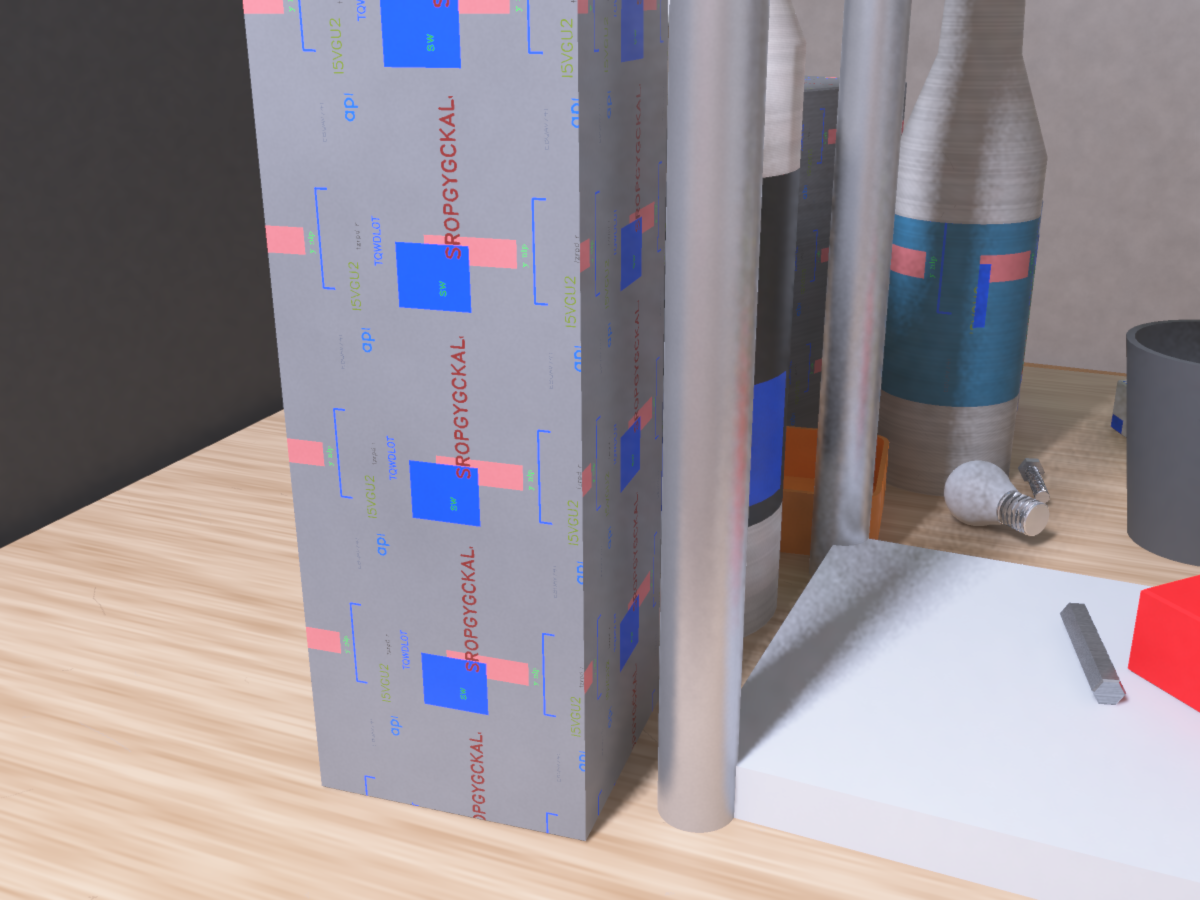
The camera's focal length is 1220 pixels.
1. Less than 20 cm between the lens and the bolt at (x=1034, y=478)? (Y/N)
N
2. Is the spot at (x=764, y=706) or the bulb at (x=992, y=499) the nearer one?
The spot at (x=764, y=706)
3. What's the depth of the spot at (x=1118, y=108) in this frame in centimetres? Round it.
About 301 cm
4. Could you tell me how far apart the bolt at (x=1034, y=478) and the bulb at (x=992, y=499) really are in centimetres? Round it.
About 6 cm
